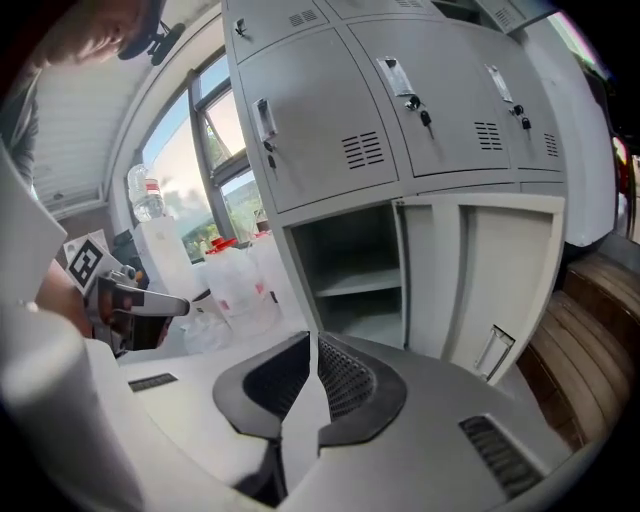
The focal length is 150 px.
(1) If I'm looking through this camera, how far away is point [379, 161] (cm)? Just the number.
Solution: 24.0
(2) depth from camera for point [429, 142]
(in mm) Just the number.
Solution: 201
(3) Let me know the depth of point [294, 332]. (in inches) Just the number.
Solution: 26.1
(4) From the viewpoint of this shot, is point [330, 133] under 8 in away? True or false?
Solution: false
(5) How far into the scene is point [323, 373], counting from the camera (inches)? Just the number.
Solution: 3.7
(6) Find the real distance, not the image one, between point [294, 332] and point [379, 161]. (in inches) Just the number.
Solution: 28.2
